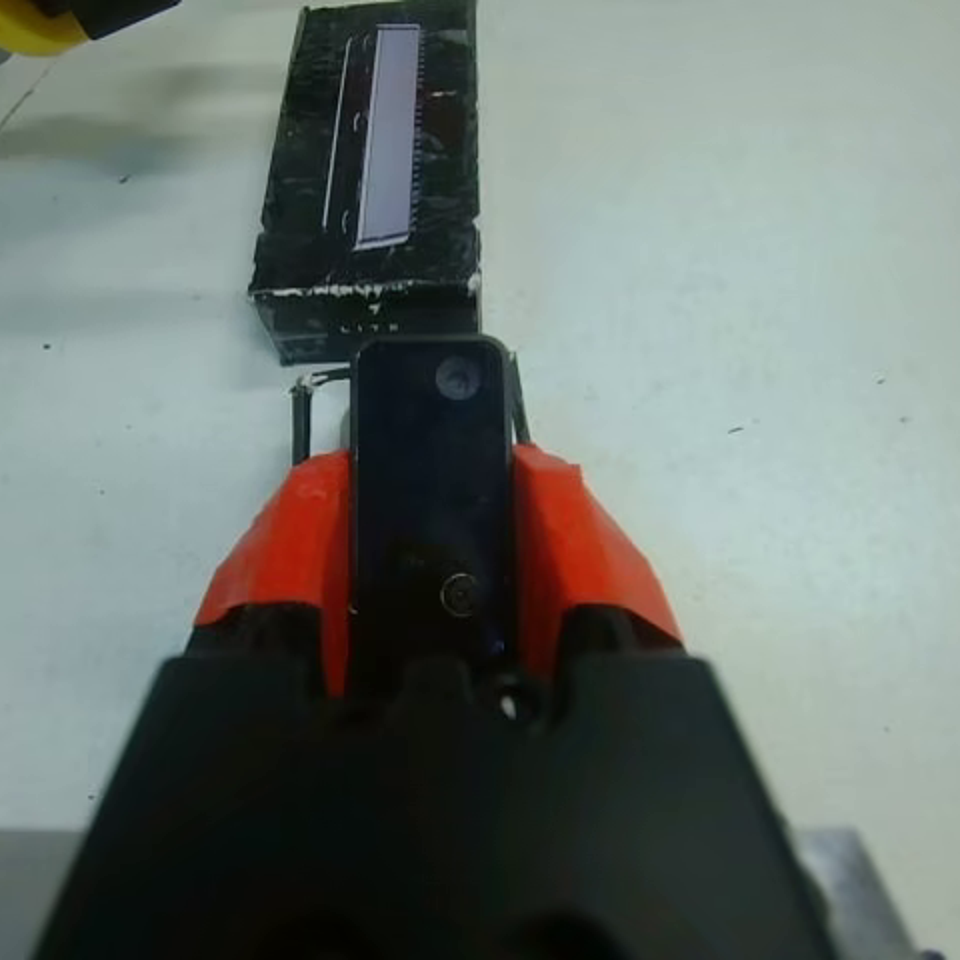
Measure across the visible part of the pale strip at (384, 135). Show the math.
Actual size ≈ 1.3 cm
Edges: (366, 134), (414, 138)
Size in the image = √((414 − 366)² + (138 − 134)²) = 48 px
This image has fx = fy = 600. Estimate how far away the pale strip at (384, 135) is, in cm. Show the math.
Distance = focal length × actual size / size in the image = 600 × 1.3 / 48 = 16.2 cm
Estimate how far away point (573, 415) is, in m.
0.15
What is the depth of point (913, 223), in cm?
15.6
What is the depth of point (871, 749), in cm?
11.3
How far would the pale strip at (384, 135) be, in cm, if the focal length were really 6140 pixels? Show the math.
Distance = focal length × actual size / size in the image = 6140 × 1.3 / 48 = 166.3 cm
